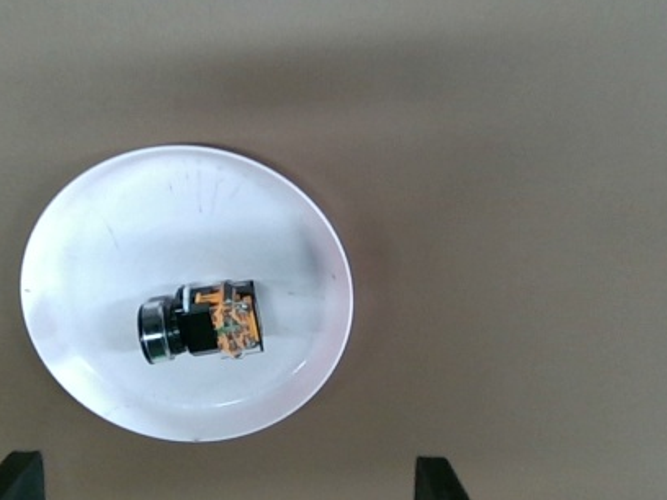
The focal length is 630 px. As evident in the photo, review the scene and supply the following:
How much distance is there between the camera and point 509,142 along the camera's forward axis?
34.9 centimetres

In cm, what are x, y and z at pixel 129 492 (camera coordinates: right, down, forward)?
(-13.8, 16.4, 41.7)

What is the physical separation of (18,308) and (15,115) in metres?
0.115

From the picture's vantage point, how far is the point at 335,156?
343mm

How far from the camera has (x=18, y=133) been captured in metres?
0.321

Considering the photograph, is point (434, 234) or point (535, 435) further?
point (535, 435)

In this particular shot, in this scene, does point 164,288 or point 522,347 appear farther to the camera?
point 522,347

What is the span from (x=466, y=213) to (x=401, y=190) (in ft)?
0.132

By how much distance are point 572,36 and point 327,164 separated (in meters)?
0.140

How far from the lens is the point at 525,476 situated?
438 millimetres

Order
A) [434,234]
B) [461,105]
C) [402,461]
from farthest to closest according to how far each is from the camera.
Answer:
[402,461] → [434,234] → [461,105]

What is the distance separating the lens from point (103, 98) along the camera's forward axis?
0.319 metres

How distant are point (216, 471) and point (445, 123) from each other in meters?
0.265

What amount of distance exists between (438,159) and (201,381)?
0.193 metres

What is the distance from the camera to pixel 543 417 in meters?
0.421

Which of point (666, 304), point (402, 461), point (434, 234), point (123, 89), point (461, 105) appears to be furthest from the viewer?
point (402, 461)

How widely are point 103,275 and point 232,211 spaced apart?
0.277ft

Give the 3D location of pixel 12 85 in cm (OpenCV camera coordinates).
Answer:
(-16.6, -8.5, 31.2)

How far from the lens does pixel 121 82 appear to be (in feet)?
1.040

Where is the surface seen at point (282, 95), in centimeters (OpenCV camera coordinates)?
(-2.7, -8.1, 32.8)

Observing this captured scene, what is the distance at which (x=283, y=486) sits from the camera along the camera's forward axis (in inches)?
16.76

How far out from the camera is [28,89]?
313 mm
